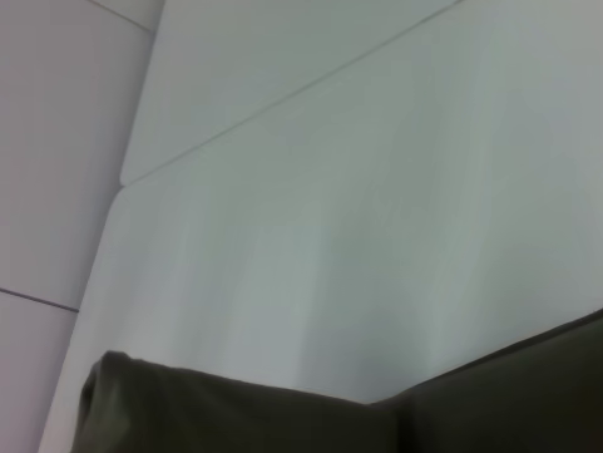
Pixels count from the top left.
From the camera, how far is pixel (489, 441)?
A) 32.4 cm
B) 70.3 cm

A)

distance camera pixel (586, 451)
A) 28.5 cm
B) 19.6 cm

A)

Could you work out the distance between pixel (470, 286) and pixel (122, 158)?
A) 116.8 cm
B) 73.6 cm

B)

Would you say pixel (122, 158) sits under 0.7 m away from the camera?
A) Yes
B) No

B)

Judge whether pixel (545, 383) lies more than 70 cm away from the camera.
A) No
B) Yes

A)

